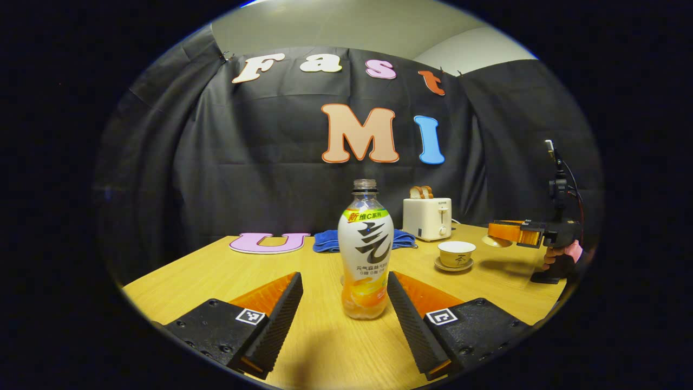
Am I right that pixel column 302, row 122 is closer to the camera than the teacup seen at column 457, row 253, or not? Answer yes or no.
No.
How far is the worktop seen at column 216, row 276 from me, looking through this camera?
27.8 centimeters.
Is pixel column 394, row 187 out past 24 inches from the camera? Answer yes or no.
Yes.
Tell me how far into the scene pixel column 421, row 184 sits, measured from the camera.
85.0 centimeters.
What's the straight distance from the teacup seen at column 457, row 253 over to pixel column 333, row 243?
38.4 centimeters.
